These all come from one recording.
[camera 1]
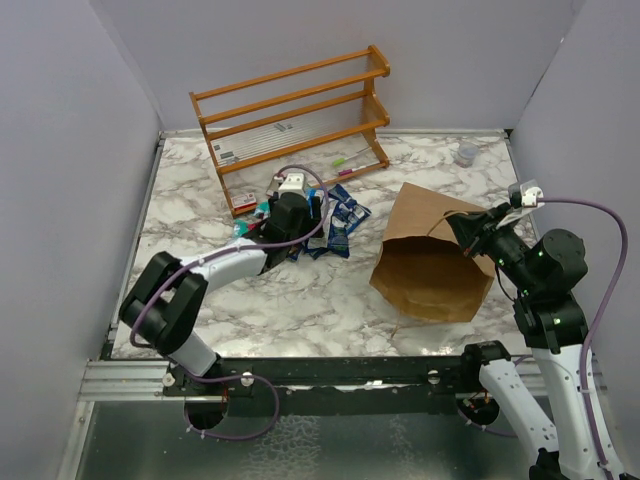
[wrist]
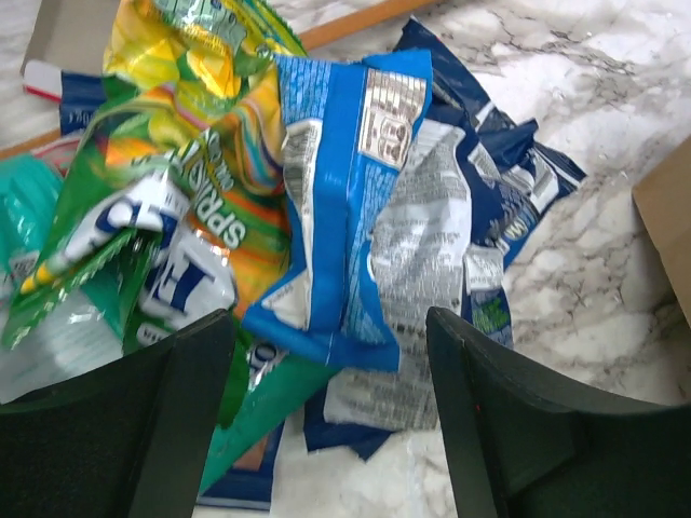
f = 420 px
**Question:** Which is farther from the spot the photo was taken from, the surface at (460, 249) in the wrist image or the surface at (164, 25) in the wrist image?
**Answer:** the surface at (460, 249) in the wrist image

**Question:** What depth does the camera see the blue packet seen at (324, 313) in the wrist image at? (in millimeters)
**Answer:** 161 mm

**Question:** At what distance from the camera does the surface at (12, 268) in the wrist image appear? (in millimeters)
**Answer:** 139 mm

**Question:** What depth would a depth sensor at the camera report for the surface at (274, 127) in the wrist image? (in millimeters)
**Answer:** 155 mm

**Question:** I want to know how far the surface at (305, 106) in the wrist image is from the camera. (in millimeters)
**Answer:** 150 mm

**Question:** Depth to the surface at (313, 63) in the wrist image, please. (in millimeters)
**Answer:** 154 mm

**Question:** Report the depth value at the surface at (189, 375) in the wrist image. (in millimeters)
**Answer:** 107 mm

